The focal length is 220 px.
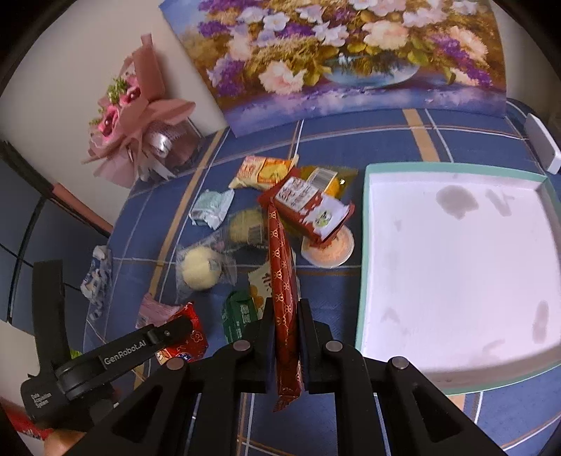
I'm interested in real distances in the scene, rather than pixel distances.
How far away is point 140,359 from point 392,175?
292 millimetres

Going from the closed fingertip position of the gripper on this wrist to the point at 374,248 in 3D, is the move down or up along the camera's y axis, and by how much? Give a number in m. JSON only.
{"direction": "up", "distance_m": 0.035}

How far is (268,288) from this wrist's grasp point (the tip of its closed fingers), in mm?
93

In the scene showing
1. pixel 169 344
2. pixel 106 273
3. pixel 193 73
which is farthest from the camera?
pixel 106 273

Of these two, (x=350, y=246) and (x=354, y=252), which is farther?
(x=354, y=252)

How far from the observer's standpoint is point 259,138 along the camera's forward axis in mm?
393

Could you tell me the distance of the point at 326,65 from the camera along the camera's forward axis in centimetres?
26.1

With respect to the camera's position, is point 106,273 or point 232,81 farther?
point 106,273

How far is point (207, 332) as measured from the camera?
0.247m

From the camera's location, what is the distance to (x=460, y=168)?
176 millimetres

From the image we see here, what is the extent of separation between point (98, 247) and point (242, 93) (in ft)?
1.859

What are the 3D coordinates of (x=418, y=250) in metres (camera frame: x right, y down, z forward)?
(0.135, 0.003, 0.187)

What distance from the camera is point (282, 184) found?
0.206 metres

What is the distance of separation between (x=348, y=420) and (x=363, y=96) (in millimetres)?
415

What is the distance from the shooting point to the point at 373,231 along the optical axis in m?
0.216

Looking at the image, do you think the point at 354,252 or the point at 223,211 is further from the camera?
the point at 223,211

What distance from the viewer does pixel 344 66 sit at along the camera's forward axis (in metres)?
0.254

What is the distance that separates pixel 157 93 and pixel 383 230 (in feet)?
1.594

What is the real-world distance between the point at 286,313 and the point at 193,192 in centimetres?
38.6

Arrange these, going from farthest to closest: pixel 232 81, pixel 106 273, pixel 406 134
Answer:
pixel 106 273
pixel 232 81
pixel 406 134

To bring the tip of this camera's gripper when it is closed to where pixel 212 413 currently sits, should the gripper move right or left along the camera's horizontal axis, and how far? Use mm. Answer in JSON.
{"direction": "left", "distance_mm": 21}

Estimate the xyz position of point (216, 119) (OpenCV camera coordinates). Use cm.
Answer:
(-17.7, -33.4, 47.4)

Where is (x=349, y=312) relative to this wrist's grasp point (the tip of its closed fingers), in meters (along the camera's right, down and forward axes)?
(0.062, 0.027, 0.066)

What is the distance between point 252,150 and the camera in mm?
382

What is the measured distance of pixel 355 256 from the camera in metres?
0.217

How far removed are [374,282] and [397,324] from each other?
4.8 cm

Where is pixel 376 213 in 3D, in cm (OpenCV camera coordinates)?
(10.3, -3.7, 22.3)
